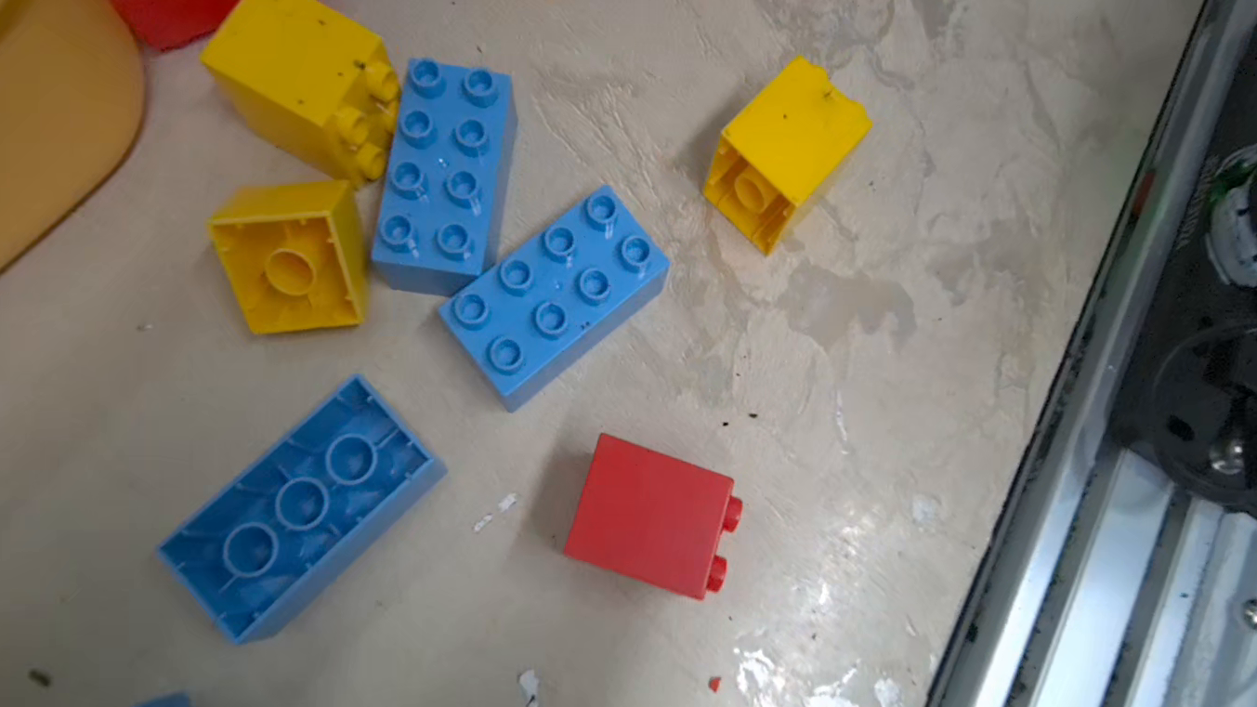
Input: One statement says the blue brick @ 332,488 is right of the image centre; another says it is left. Which should be accepted, the second or the first?
Output: the second
Input: Packing a shelf left to right in the order shown in the photo, does the red block @ 660,511 go in after or before the blue brick @ 332,488?
Output: after
